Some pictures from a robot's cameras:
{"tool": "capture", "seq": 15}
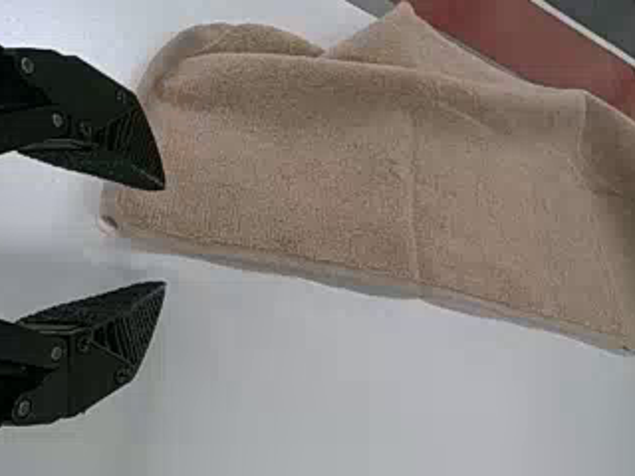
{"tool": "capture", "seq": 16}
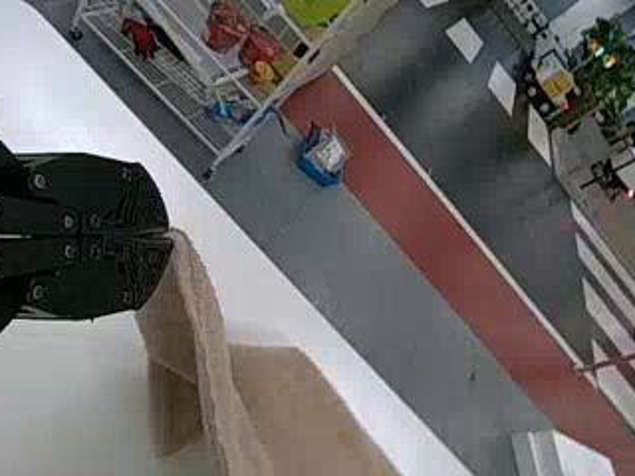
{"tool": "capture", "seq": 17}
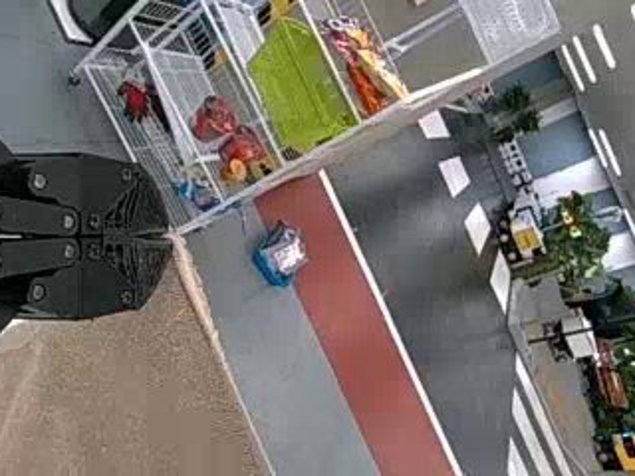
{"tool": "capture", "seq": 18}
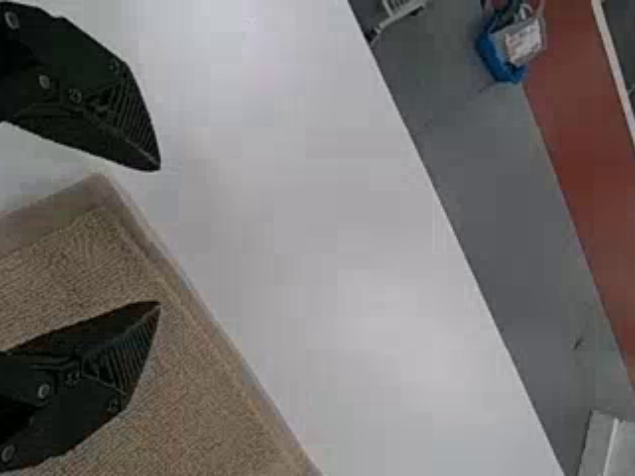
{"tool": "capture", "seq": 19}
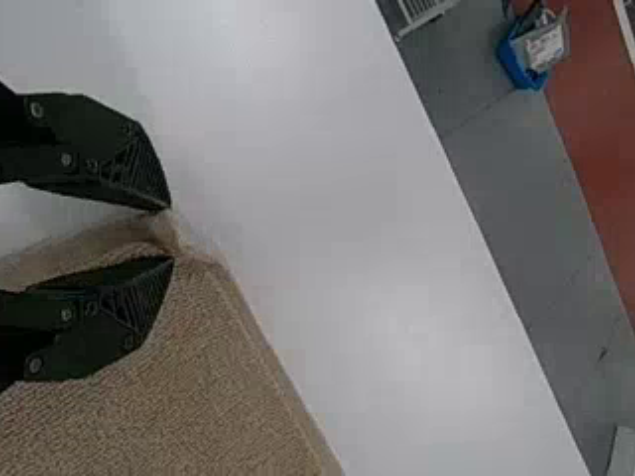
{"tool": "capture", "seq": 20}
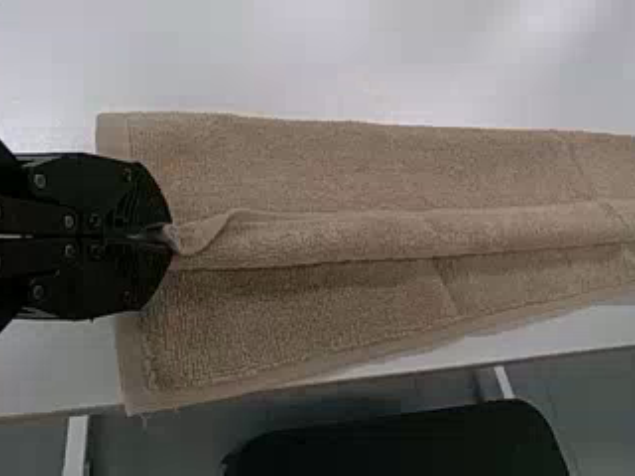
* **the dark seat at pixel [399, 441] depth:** 694 mm
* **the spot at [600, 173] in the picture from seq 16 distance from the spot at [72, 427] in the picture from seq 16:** 8379 mm
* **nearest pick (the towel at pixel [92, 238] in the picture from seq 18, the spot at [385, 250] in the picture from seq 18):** the towel at pixel [92, 238] in the picture from seq 18
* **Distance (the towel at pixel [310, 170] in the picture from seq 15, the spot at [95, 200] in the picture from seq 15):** 126 mm
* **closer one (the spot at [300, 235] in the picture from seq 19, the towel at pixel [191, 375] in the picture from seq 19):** the towel at pixel [191, 375] in the picture from seq 19
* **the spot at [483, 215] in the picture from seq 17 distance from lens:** 7631 mm
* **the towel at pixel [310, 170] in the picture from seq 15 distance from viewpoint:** 275 mm
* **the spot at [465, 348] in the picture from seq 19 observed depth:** 300 mm
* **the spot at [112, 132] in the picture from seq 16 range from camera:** 467 mm
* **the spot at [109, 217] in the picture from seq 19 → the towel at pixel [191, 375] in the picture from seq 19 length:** 82 mm
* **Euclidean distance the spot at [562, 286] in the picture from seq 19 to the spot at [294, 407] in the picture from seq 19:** 1857 mm
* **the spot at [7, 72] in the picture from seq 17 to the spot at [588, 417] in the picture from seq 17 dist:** 9996 mm
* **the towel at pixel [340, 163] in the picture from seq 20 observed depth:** 302 mm
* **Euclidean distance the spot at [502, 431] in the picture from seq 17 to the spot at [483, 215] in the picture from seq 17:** 4291 mm
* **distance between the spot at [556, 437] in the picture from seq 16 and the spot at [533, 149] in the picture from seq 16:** 4602 mm
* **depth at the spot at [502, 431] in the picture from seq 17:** 4185 mm
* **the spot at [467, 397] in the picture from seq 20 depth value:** 1153 mm
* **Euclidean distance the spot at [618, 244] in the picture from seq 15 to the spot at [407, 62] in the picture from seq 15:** 248 mm
